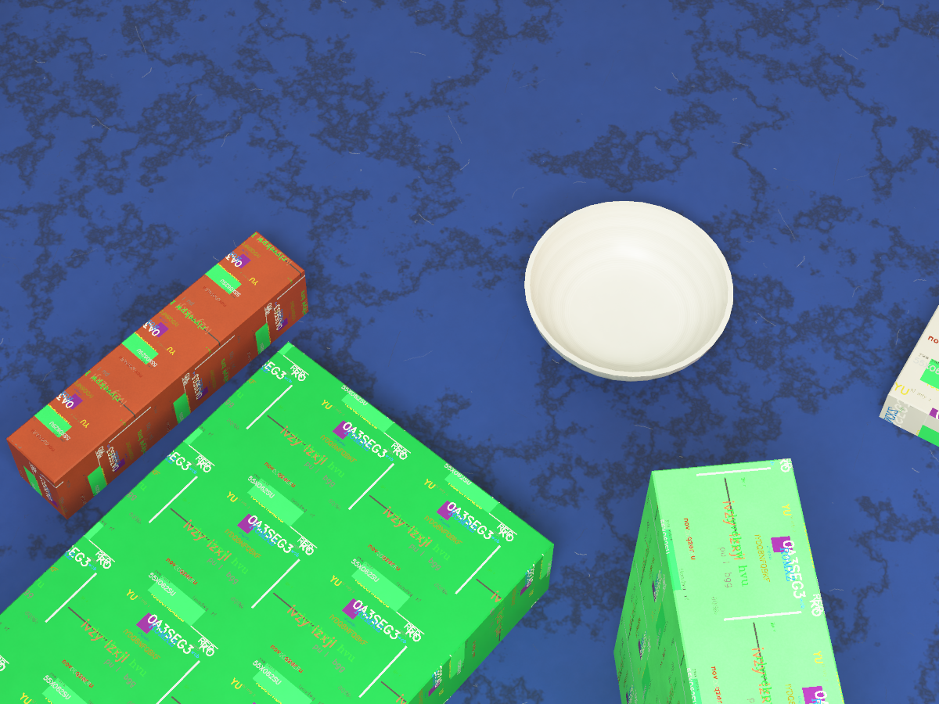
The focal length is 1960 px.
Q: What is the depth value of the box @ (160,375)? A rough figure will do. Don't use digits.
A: one hundred five centimetres
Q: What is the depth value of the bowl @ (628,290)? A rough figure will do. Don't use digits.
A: one hundred thirteen centimetres
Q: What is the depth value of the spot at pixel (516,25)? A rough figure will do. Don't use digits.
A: one hundred twenty-four centimetres
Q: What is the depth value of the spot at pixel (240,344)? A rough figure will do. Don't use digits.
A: one hundred eight centimetres
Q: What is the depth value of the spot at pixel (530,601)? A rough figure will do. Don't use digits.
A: one hundred two centimetres
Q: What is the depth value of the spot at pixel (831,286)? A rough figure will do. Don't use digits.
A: one hundred fourteen centimetres
